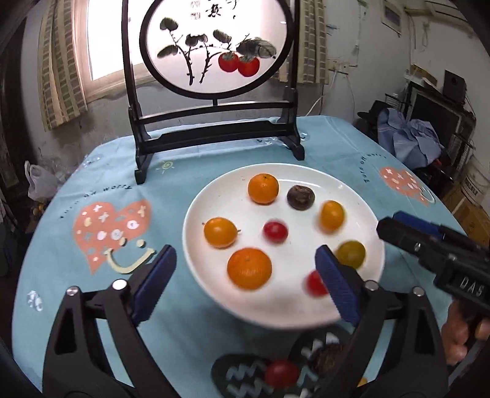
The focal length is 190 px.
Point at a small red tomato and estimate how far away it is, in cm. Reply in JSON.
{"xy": [276, 231], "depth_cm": 21.2}
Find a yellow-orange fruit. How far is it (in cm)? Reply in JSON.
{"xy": [331, 216], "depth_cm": 21.8}
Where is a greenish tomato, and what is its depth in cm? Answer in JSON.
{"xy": [351, 253], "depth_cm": 17.4}
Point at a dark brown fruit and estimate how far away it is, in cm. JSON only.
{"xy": [301, 197], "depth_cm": 26.0}
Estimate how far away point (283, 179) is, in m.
0.313
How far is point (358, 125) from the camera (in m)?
1.113
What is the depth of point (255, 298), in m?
0.170
